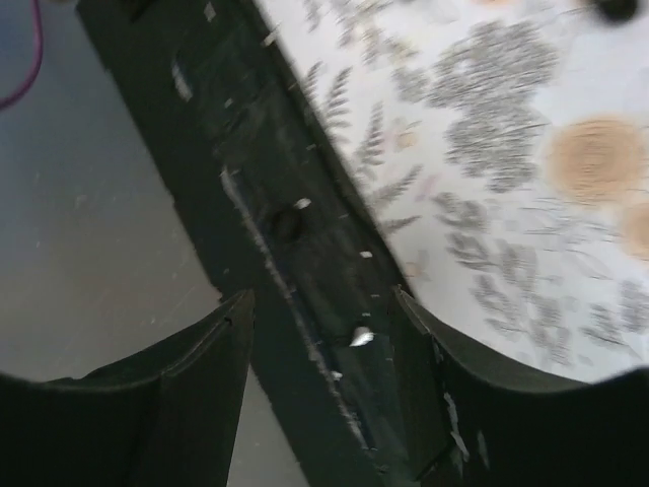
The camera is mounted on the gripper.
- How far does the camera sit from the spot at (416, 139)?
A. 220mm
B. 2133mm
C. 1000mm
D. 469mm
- A. 220mm
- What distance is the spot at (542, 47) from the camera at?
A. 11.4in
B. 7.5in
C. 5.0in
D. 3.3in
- B. 7.5in
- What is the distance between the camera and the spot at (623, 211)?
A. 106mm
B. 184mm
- B. 184mm
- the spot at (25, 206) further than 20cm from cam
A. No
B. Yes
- B. Yes
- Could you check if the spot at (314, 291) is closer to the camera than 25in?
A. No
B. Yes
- B. Yes
